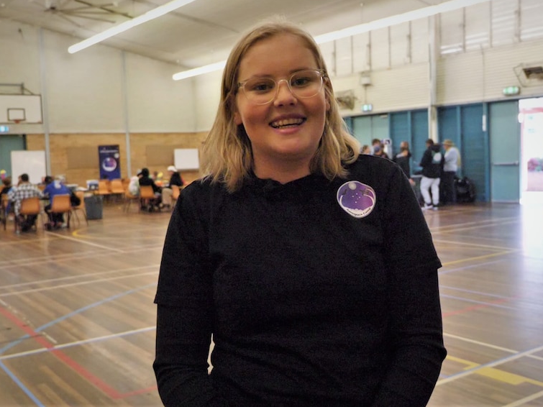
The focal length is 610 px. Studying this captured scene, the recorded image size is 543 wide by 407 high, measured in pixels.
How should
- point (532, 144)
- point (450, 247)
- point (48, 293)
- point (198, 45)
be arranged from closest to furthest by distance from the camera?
point (48, 293), point (450, 247), point (532, 144), point (198, 45)

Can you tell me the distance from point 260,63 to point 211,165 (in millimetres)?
304

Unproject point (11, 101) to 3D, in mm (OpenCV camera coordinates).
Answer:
(-8995, -3528, 21270)

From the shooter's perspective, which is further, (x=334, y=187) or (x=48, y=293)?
(x=48, y=293)

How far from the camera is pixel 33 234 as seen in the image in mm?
13262

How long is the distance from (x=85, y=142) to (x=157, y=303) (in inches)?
920

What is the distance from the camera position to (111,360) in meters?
4.47

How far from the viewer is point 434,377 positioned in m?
1.31

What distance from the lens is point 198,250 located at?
139 centimetres

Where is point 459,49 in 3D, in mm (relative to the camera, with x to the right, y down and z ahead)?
(5182, -4260, 16642)

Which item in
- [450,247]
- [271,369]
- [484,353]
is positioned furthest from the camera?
[450,247]

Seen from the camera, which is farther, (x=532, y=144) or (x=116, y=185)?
(x=116, y=185)

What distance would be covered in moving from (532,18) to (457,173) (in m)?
4.54

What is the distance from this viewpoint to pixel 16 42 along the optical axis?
21975 millimetres

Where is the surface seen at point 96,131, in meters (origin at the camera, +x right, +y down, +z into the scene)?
(-6.82, -2.79, 23.87)

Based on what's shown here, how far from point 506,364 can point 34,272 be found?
6604mm

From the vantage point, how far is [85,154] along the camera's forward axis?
77.3ft

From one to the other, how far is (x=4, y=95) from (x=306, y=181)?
21938mm

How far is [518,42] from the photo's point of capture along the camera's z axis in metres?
15.2

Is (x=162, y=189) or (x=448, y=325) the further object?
(x=162, y=189)

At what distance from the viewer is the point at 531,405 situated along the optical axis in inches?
132

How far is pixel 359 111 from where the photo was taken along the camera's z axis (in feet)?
63.7

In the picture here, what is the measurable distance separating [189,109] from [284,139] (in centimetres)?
2556
